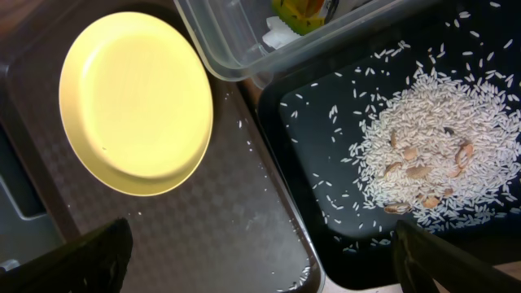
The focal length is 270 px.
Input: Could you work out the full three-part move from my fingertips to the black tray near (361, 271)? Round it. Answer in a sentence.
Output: Relative to the gripper's fingertips, the black tray near (361, 271) is positioned 10 cm to the right, 14 cm down and 10 cm forward.
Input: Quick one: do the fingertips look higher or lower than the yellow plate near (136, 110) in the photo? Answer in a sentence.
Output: In the photo, the fingertips appear lower than the yellow plate near (136, 110).
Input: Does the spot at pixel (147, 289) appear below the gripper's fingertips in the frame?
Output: Yes.
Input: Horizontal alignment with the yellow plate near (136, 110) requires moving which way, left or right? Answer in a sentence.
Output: The side of the gripper that the yellow plate near (136, 110) is on is the left.
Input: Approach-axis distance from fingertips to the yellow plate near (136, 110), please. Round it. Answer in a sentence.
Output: Counting only the direction the gripper points, the yellow plate near (136, 110) is ahead of the jaw tips by 20 cm.
